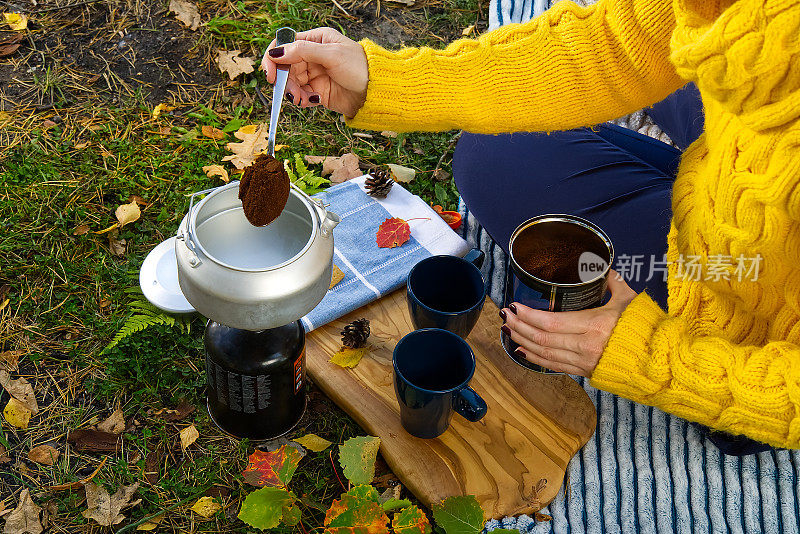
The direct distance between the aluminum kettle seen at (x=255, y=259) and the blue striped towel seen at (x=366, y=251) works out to 26.7 centimeters.
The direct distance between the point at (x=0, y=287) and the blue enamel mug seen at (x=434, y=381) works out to 56.2 centimeters.
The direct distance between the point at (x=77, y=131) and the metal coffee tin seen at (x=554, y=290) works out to 80.3 centimeters.
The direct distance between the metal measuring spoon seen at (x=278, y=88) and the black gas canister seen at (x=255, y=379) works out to 29.1 centimeters.
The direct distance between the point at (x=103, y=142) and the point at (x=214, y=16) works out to 33.6 centimeters.
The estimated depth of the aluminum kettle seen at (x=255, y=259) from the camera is 112.3 centimeters.
